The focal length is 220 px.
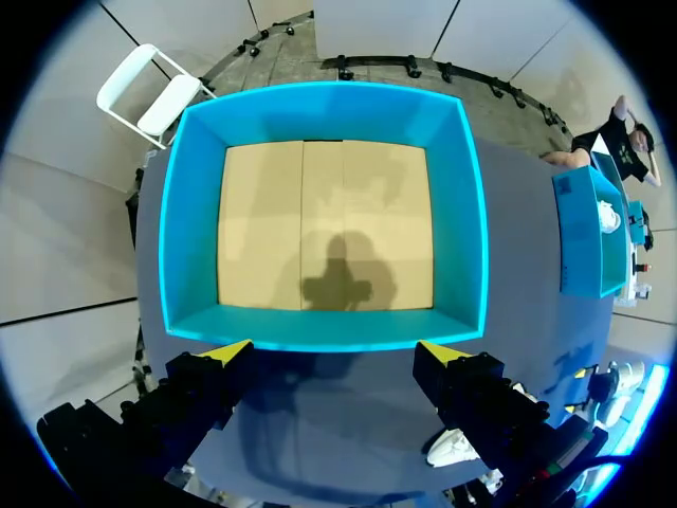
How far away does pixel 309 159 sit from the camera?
0.338m

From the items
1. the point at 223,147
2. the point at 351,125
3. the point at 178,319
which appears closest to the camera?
the point at 178,319

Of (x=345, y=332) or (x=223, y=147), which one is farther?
(x=223, y=147)

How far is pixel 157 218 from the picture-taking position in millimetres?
340

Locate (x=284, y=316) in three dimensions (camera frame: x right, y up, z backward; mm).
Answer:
(-73, -80, -297)

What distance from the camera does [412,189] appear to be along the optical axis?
339mm

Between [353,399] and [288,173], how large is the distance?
1.328 ft

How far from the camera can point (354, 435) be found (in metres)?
0.343

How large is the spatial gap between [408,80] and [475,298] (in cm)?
154.4

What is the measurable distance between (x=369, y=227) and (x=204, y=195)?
0.857 feet

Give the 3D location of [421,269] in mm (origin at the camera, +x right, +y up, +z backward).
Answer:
(135, -16, -339)

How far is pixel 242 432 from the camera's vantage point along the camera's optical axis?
0.341 m

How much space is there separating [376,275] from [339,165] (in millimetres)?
184

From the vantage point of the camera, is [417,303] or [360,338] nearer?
[360,338]

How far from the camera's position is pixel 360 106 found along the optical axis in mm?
245

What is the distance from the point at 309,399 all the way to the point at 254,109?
0.470 m

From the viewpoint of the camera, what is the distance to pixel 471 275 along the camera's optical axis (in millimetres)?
229

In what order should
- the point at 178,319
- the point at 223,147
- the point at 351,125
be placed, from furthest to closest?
the point at 223,147 > the point at 351,125 > the point at 178,319

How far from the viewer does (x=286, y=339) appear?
0.711 ft

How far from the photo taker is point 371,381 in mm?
344

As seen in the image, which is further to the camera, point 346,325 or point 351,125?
point 351,125

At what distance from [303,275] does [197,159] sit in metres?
0.242

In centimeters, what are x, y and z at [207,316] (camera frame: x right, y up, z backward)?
(-17.5, -7.8, -26.2)
